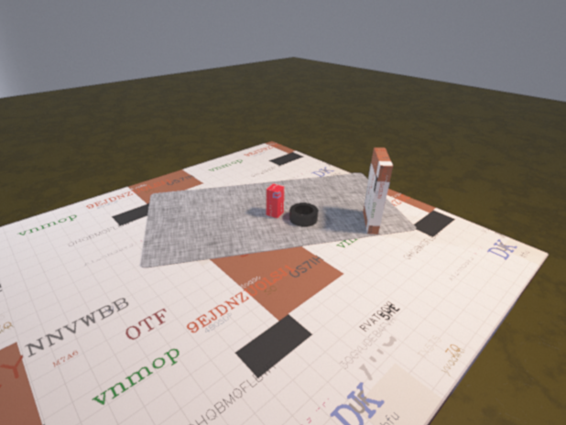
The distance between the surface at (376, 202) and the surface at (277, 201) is 16.1cm.
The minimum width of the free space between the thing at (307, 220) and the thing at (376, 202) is 8.0cm.
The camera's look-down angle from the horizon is 32°.
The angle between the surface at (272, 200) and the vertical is 0°.
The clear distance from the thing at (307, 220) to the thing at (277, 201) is 1.5cm.
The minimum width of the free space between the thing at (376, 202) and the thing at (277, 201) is 14.0cm.
